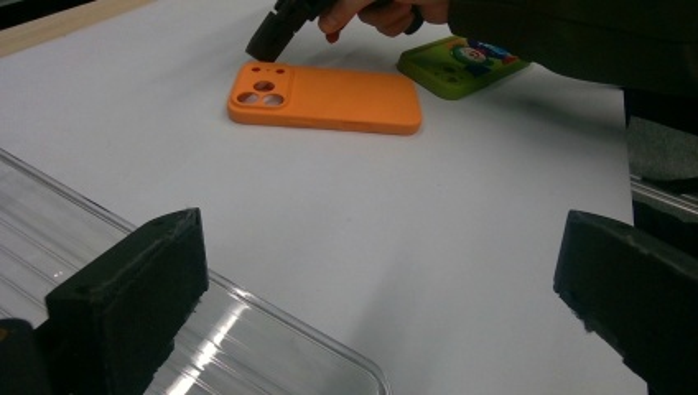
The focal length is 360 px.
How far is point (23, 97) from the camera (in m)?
0.267
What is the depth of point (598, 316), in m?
0.076
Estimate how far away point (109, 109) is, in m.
0.269
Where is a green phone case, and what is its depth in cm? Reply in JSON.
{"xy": [455, 65], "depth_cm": 34.7}
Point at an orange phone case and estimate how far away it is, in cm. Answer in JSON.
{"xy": [283, 94], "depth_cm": 28.2}
